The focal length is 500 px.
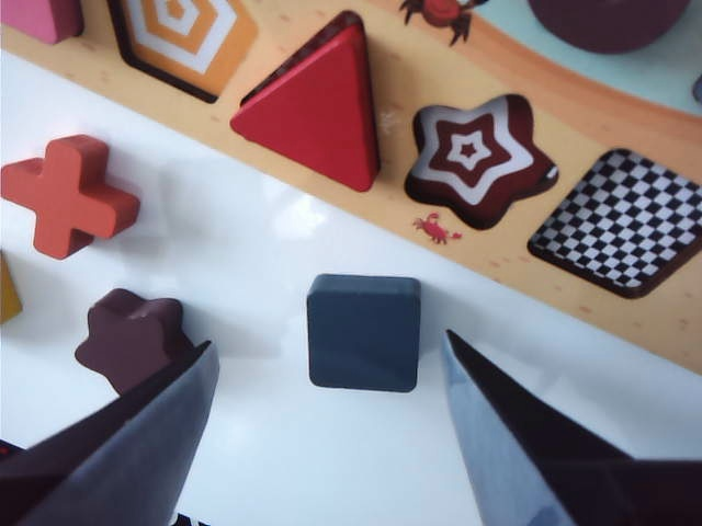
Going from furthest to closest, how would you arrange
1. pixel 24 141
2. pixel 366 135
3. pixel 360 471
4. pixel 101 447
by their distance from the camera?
pixel 360 471
pixel 24 141
pixel 366 135
pixel 101 447

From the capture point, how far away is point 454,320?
0.145 m

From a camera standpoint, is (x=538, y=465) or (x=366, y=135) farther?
(x=366, y=135)

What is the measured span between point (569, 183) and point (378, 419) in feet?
0.314

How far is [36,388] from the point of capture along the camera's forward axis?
172mm

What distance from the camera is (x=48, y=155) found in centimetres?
12.7

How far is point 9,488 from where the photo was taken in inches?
2.35

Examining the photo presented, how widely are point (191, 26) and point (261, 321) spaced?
82 mm

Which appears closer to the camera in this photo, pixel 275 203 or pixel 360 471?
pixel 275 203

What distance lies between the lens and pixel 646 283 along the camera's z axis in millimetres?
126

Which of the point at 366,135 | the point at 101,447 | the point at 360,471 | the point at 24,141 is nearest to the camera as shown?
the point at 101,447

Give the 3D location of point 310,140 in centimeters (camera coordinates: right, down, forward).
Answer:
(-1.0, -2.7, 11.0)

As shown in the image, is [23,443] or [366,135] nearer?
[366,135]

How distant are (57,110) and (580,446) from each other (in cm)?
14.2

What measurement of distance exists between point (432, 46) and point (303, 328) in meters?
0.088

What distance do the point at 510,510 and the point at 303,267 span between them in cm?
8.4

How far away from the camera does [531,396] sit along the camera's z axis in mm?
97

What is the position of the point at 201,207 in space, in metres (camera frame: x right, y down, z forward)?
(-0.043, -0.015, 0.139)

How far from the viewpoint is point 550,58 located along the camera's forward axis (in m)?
0.095

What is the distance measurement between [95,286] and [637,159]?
0.150 metres

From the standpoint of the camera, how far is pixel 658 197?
0.367ft

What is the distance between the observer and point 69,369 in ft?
0.550

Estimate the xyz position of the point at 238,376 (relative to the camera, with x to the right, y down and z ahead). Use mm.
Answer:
(-38, 37, 162)
